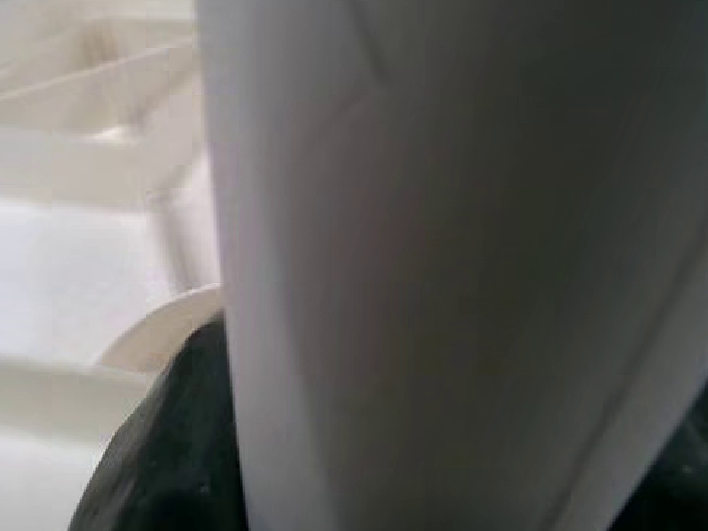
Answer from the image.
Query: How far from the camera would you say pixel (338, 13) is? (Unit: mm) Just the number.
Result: 49
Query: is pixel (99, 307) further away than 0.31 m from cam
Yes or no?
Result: No.
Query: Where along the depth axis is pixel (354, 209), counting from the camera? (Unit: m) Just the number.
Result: 0.055
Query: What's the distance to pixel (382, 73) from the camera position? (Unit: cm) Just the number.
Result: 5.0
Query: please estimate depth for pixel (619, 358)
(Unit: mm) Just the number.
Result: 58
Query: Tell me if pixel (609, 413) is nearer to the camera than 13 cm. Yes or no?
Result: Yes.
